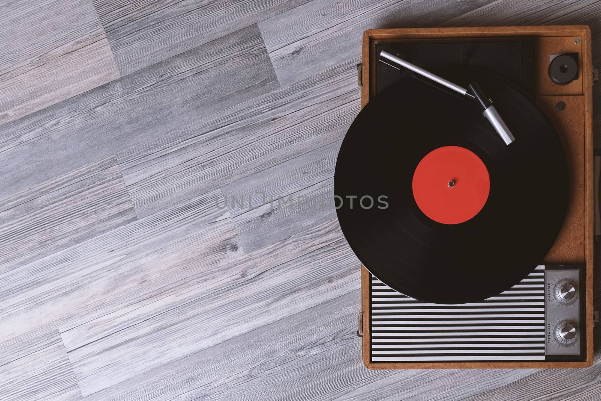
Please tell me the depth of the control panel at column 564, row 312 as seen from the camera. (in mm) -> It's about 662 mm away.
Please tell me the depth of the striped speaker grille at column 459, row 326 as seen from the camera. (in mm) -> It's about 664 mm away.
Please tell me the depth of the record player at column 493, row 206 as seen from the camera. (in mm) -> It's about 643 mm away.
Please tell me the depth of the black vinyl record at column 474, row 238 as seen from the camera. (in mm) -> It's about 643 mm away.
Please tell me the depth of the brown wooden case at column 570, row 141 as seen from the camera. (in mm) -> It's about 660 mm away.
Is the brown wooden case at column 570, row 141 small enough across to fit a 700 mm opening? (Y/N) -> Y
